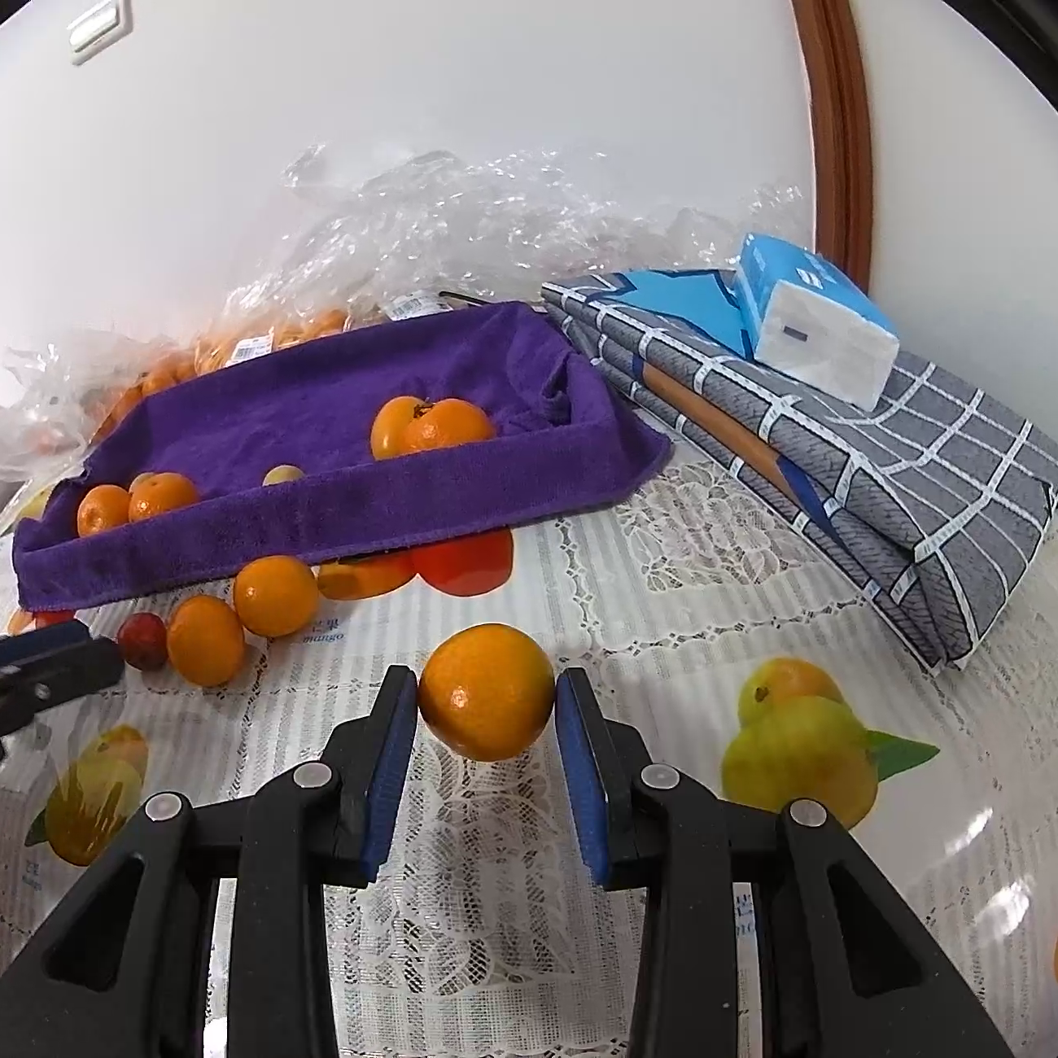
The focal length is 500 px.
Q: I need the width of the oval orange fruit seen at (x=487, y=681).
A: 3 centimetres.
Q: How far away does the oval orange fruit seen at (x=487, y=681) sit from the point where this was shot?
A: 11 centimetres.
